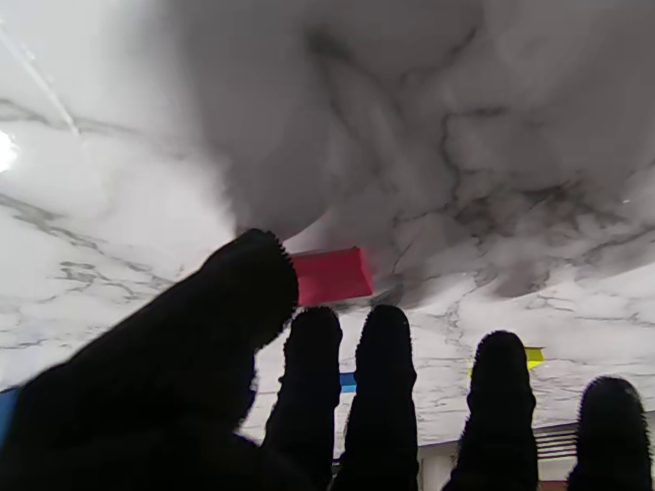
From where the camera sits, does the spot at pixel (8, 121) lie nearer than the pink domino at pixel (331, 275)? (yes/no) yes
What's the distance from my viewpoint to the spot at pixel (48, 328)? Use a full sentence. The z-distance from the camera to the spot at pixel (48, 328) is 16.7cm.
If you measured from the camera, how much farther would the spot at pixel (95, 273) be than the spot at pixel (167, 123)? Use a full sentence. Relative to the spot at pixel (167, 123), the spot at pixel (95, 273) is further back by 4.8cm.
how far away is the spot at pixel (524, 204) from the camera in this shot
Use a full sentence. The distance from the camera to the spot at pixel (524, 204) is 10.6cm.
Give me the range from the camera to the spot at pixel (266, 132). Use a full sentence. From where the picture was taken, the spot at pixel (266, 132) is about 8.5cm away.
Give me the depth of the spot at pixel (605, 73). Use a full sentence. The spot at pixel (605, 73) has a depth from the camera of 7.3cm.
